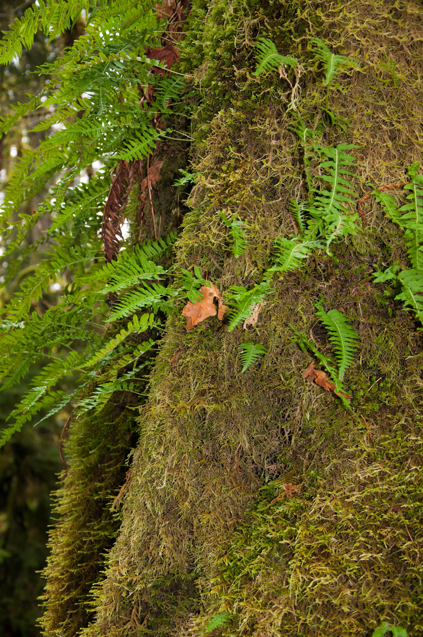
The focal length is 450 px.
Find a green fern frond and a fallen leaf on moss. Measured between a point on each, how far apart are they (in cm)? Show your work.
Green fern frond: pixel (333, 197), depth ≈ 70.0 cm
Fallen leaf on moss: pixel (204, 307), depth ≈ 73.3 cm
Offset across the image ≈ 26.5 cm
Depth offset = 73.3 − 70.0 = 3.3 cm
Total distance = √(offset across the image² + depth offset²) = √(26.5² + 3.3²) = 26.7 cm
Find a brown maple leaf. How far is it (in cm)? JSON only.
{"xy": [322, 380], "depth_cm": 73.0}
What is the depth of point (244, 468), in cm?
74.2
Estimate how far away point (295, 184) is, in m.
0.741
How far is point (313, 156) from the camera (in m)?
0.728
